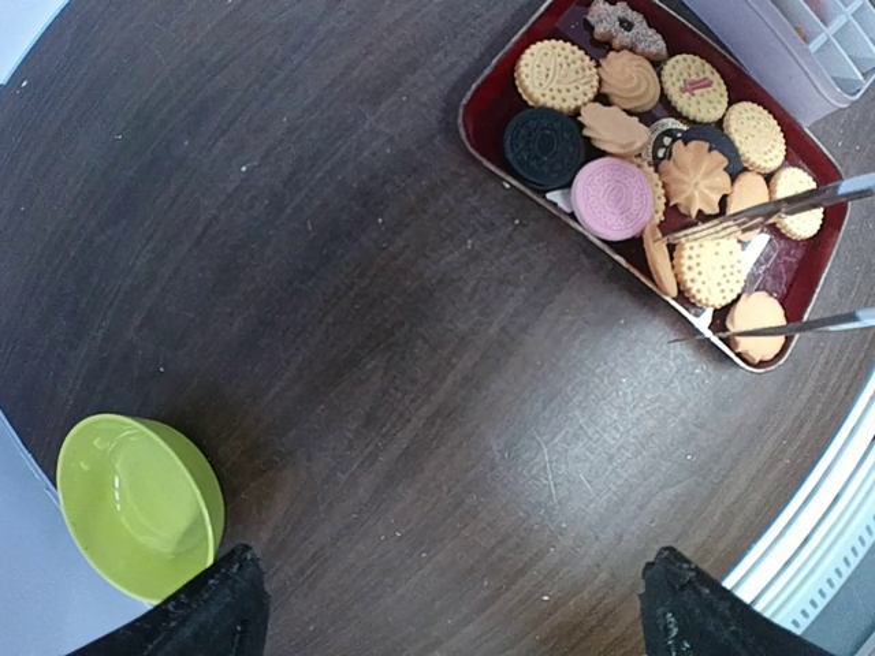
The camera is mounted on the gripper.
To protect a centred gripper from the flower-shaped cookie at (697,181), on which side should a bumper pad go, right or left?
Right

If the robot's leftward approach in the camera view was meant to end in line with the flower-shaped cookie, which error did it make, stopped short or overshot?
Overshot

